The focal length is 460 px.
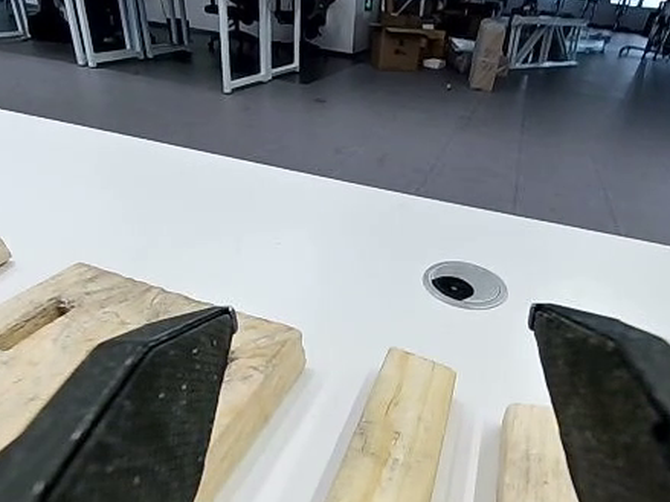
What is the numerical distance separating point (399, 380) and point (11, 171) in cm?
40.4

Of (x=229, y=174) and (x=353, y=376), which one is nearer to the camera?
(x=353, y=376)

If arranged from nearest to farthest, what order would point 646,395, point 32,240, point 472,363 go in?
point 646,395 < point 472,363 < point 32,240

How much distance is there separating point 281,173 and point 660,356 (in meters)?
0.427

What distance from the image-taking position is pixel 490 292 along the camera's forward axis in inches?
12.13

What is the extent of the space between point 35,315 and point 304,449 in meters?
0.146

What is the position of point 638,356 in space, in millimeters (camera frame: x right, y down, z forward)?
(45, 15, 63)

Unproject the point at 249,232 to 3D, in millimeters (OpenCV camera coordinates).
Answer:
(-64, -13, 365)

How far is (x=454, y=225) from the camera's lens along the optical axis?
39.3 cm

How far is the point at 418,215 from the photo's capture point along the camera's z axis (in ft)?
1.326

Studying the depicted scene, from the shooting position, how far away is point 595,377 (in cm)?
7.0

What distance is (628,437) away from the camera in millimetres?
60

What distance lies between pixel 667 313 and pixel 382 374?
0.220 meters

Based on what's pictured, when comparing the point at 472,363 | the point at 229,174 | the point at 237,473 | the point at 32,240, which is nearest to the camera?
the point at 237,473

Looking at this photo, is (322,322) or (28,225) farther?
(28,225)

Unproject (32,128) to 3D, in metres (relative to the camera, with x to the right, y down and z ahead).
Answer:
(-0.313, -0.125, 0.536)

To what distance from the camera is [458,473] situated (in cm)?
18.9

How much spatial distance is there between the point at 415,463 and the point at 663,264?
0.982 feet

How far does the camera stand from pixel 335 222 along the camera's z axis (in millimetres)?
385

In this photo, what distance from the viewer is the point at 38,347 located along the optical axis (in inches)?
8.50

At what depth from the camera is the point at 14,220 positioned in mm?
366

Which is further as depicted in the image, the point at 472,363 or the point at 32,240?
the point at 32,240

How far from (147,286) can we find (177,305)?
1.02 inches
